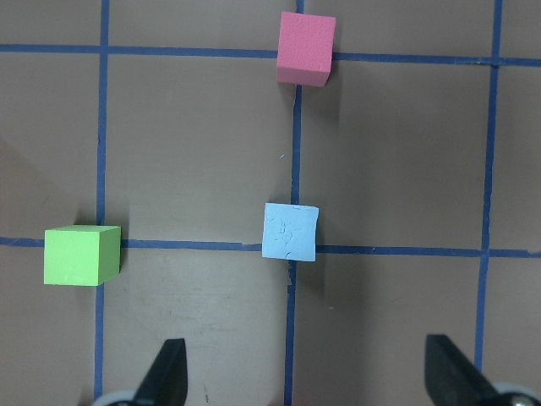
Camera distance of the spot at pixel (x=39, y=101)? 480 millimetres
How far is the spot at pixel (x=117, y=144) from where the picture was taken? 482 millimetres
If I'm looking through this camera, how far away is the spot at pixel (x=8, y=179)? 483 millimetres
